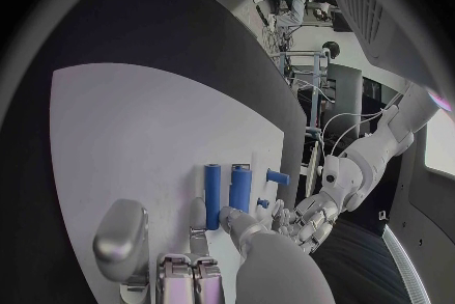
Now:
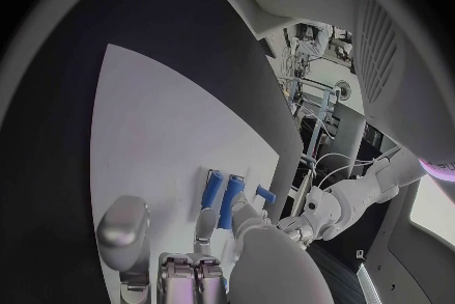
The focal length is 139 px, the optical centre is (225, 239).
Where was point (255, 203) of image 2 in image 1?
[267, 191]
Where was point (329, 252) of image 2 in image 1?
[352, 222]
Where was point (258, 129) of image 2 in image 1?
[255, 107]
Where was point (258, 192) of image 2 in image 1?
[269, 177]
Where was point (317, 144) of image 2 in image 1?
[319, 112]
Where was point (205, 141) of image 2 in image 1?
[197, 135]
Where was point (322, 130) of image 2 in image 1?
[321, 96]
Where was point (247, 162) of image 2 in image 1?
[250, 147]
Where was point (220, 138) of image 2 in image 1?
[214, 127]
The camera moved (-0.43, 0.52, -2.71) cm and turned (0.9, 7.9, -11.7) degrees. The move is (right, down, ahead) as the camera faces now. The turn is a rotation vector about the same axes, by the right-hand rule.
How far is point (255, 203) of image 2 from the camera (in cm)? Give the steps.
In image 1: (267, 191)
Lens distortion: too large to triangulate
Depth by eye ≈ 32.9 cm
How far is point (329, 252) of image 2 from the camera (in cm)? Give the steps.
In image 1: (352, 222)
Lens distortion: too large to triangulate
Depth by eye ≈ 239.7 cm
